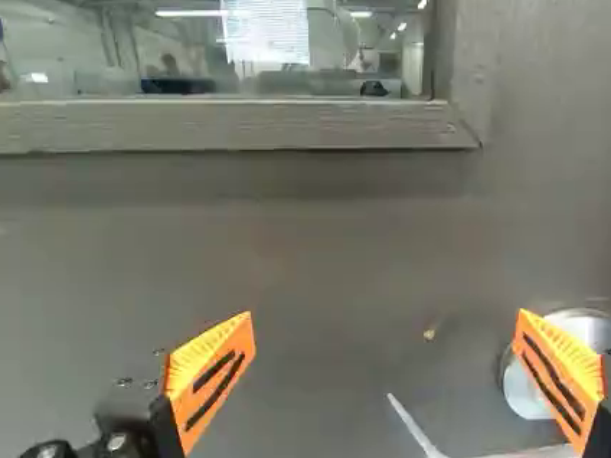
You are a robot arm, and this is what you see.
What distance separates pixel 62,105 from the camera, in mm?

165 mm

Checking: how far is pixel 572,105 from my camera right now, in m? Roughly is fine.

0.14 m

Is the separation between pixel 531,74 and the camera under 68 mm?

no

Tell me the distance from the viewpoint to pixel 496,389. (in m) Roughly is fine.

0.20 m

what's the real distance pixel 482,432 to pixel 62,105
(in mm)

294 mm

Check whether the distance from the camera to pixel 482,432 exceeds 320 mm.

no

